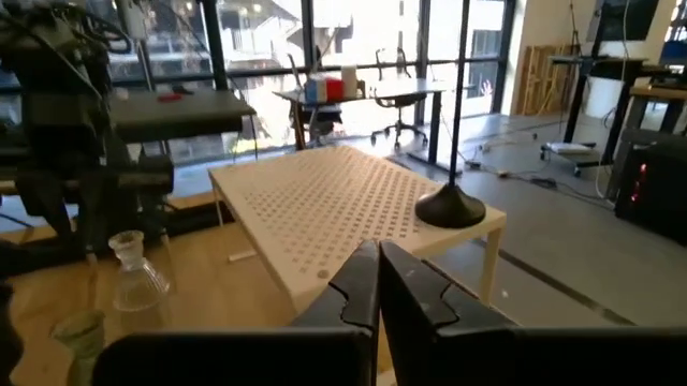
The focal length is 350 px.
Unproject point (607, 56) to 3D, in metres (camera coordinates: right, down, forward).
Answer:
(1.974, -1.057, 2.653)

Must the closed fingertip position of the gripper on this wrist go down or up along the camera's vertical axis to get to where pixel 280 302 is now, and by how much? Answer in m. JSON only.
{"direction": "down", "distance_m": 0.127}

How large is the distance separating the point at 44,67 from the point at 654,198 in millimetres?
2885

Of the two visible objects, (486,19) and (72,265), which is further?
(486,19)

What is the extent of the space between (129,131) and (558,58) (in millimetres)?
3288

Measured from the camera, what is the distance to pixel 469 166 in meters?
3.31

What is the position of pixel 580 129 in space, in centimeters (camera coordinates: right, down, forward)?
(258.5, -72.2, 388.8)

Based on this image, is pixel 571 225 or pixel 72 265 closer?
pixel 72 265

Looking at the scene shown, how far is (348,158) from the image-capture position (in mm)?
520

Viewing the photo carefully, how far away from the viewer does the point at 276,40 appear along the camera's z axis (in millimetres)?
3433

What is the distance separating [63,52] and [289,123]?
3.50 metres

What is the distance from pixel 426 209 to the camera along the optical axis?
1.109ft

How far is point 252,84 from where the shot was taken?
3509 millimetres

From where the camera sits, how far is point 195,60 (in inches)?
129.03

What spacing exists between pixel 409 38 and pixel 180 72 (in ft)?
7.98

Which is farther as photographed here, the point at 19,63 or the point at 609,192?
the point at 609,192

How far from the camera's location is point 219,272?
0.52 meters

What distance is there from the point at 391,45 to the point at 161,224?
3.74 meters

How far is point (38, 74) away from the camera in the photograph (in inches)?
12.92

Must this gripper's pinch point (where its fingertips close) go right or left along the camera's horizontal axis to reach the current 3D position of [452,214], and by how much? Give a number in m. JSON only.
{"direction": "right", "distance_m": 0.084}

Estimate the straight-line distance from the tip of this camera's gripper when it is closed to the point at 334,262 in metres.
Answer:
0.17

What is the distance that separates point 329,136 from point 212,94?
2.59 m

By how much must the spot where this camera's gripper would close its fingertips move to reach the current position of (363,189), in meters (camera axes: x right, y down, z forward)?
(0.004, -0.023, 0.303)

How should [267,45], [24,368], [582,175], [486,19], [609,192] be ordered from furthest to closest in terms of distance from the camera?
[486,19] > [267,45] > [582,175] > [609,192] > [24,368]

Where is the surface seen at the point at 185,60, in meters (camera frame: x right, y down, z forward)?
(-1.555, -1.248, 3.247)

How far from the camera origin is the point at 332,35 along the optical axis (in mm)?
3595

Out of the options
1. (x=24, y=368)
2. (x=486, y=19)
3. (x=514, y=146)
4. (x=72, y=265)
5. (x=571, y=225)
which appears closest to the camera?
(x=24, y=368)
